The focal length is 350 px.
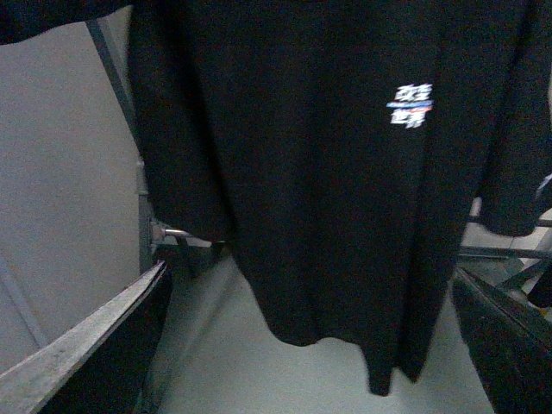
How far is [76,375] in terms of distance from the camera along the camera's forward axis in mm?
61

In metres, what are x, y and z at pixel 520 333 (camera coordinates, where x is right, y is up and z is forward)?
(0.054, -0.027, 0.075)

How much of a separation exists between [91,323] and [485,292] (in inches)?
3.68

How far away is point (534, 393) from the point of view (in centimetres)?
7.2

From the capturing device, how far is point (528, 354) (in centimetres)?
7.3

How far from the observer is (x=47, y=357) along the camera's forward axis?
6.4 centimetres

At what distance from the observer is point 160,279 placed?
9.1 centimetres

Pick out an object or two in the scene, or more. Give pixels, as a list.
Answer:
- upright post (145, 216)
- slanted rack leg (116, 78)

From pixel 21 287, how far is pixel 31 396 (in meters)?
1.051

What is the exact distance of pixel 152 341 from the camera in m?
0.089

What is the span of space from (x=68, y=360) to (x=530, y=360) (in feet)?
0.306

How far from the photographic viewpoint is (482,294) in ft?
0.285

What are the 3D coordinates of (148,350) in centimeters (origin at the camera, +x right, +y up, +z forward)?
(-3.2, -3.5, 8.7)

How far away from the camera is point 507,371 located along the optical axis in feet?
0.259
